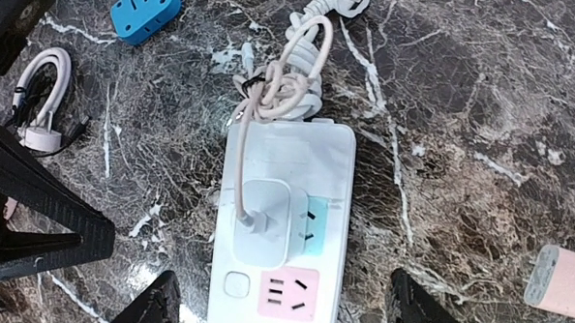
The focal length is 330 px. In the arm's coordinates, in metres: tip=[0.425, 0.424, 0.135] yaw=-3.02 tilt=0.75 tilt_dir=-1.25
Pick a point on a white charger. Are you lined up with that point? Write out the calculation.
White charger: at (269, 221)
Going straight down, the gripper lands at: (312, 255)
Gap right in the image ≈ -0.015 m
Gap up in the image ≈ 0.021 m
Image right, in the arm's axes = (cos(yaw), sin(yaw)) = (cos(-3.02), sin(-3.02)) = (-0.993, -0.121)
Image up, in the arm's axes = (-sin(yaw), cos(yaw)) = (0.121, -0.993)
Move = gap right × image right + gap up × image up = -0.015 × (-0.993, -0.121) + 0.021 × (0.121, -0.993) = (0.017, -0.019) m
Goal = tip + move = (0.425, 0.424) + (0.017, -0.019) = (0.442, 0.405) m
Length of the move = √(0.017² + (-0.019)²) = 0.025 m
Lined up (within 0.02 m)? 0.025 ≥ 0.02, so no
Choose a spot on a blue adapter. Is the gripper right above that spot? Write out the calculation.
Blue adapter: at (145, 7)
Going straight down, the gripper lands at: (312, 255)
Gap right in the image ≈ -0.145 m
Gap up in the image ≈ 0.199 m
Image right, in the arm's axes = (cos(yaw), sin(yaw)) = (cos(-3.02), sin(-3.02)) = (-0.993, -0.121)
Image up, in the arm's axes = (-sin(yaw), cos(yaw)) = (0.121, -0.993)
Move = gap right × image right + gap up × image up = -0.145 × (-0.993, -0.121) + 0.199 × (0.121, -0.993) = (0.168, -0.180) m
Goal = tip + move = (0.425, 0.424) + (0.168, -0.180) = (0.593, 0.244) m
Length of the move = √(0.168² + (-0.180)²) = 0.246 m
Lined up (within 0.02 m)? 0.246 ≥ 0.02, so no
